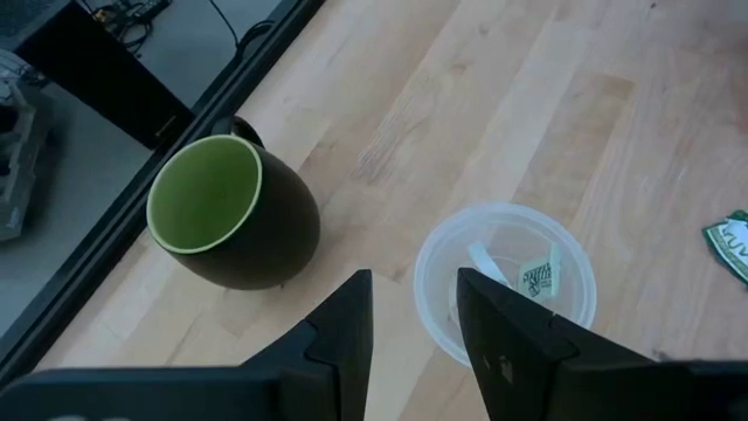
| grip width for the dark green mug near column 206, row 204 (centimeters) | 11.8 |
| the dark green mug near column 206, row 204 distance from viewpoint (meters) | 0.276 |
